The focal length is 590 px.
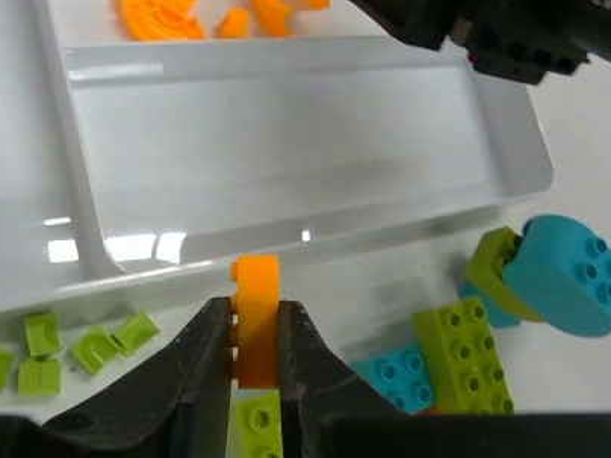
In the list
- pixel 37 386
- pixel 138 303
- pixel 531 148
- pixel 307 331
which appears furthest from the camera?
pixel 531 148

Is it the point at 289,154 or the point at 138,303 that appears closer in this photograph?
the point at 138,303

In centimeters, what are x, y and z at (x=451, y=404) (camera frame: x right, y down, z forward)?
(7.1, 8.6, 28.8)

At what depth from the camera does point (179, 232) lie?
0.914 ft

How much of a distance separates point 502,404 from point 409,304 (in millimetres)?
72

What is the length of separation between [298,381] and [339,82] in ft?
0.90

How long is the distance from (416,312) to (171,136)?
0.532 feet

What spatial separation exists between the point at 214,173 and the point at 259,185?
0.96 inches

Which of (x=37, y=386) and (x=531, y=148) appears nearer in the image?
(x=37, y=386)

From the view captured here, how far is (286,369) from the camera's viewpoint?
3.86 inches

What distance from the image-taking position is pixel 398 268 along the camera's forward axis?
0.33 metres

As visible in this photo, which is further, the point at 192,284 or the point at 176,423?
the point at 192,284

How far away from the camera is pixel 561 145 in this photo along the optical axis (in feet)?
1.36

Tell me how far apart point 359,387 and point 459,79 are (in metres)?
0.33

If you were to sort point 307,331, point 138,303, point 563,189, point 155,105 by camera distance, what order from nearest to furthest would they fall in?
point 307,331
point 138,303
point 155,105
point 563,189

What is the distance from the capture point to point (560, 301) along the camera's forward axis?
0.977 feet

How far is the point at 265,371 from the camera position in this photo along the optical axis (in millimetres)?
137

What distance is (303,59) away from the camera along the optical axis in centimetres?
32.2

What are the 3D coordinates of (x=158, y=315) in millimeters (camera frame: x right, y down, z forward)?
(-68, 40, 268)

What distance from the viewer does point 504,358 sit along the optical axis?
1.146 ft

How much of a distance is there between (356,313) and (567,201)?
0.19 meters

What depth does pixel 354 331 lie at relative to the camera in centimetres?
31.0

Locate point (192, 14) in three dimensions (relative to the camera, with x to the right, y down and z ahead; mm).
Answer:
(-59, -111, 309)
